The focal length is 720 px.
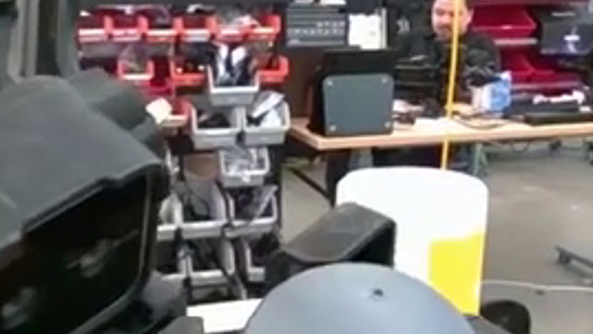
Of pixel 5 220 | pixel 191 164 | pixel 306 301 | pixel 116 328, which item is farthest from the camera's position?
pixel 191 164

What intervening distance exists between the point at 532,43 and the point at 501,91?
6.789 feet

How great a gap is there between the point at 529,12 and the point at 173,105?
127.23 inches

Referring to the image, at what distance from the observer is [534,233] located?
3.636m

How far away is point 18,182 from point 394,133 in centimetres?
220.9

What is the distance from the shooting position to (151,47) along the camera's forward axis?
84.64 inches

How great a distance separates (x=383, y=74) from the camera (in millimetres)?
2283

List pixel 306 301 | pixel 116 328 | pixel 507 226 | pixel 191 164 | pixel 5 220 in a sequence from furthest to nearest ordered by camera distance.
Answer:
1. pixel 507 226
2. pixel 191 164
3. pixel 116 328
4. pixel 5 220
5. pixel 306 301

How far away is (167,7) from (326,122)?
0.592 meters

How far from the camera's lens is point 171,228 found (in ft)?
7.189

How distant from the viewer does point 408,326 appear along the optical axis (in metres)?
0.088

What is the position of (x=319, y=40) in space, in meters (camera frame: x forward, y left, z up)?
(2.331, -0.069, 0.398)

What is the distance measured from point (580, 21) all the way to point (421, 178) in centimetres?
446.4

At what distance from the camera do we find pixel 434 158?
269.6cm

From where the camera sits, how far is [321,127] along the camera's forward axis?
227.9cm

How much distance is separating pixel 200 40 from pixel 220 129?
27.0 cm

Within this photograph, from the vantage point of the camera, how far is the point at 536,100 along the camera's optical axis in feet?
8.745

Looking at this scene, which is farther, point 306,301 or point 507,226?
point 507,226

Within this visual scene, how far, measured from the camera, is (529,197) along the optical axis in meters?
4.244

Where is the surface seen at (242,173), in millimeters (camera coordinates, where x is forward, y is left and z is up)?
(2231, 172, -23)

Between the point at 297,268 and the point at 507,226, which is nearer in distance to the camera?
the point at 297,268

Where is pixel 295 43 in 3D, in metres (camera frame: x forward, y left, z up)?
(2.303, 0.008, 0.387)
